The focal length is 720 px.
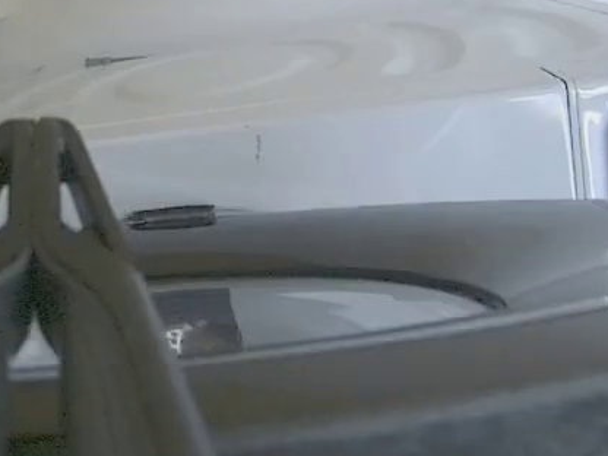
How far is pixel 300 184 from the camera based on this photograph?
0.637m

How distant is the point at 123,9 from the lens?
40.37 inches

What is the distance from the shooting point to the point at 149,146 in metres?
0.625

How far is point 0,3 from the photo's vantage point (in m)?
1.015

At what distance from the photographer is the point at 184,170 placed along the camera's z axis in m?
0.634

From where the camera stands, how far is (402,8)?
103.7 cm

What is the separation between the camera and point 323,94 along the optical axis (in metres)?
0.668

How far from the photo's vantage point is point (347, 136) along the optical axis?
0.624 metres

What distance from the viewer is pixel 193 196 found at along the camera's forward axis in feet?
2.085
